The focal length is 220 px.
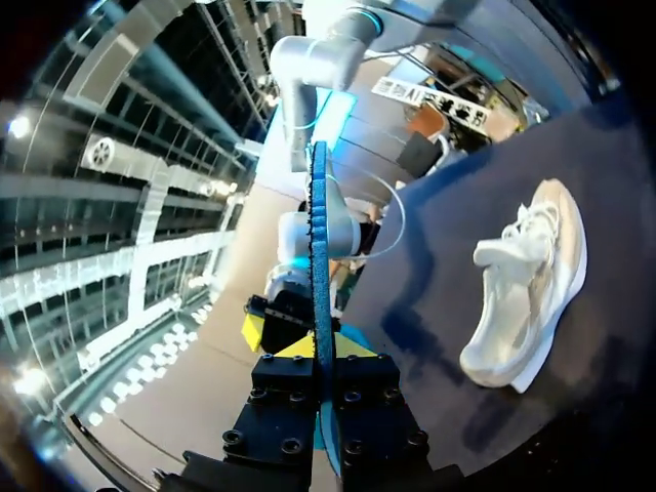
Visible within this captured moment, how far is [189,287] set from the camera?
245.09 inches

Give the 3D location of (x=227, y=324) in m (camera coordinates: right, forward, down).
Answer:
(-1.219, 2.368, 0.902)

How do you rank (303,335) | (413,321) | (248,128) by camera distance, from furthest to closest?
(248,128) > (413,321) > (303,335)

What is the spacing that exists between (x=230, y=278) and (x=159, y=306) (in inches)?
178.95

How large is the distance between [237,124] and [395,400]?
7.127 m

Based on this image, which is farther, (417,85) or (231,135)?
(231,135)

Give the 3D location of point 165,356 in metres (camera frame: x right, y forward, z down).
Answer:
(-4.518, 4.319, 2.957)

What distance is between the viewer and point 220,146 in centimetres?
537.5

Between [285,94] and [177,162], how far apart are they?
5523mm

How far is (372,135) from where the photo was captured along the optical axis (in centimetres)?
200.5

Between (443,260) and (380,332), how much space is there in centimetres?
29.9

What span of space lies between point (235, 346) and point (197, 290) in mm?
5454

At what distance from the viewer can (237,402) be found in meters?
1.561

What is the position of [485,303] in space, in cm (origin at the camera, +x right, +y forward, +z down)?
(19.8, 21.0, 6.5)

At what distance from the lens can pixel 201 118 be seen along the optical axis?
4.075 meters

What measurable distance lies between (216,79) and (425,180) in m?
5.874

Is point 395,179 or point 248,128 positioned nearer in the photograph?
point 395,179

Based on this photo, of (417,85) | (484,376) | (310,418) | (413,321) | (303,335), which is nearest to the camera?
(310,418)

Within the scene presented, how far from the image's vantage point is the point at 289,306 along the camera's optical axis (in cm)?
29.9

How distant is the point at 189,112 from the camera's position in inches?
145.13

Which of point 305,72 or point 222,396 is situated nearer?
point 305,72

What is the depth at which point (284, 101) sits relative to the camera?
440 millimetres

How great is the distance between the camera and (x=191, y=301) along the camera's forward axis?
619.3cm
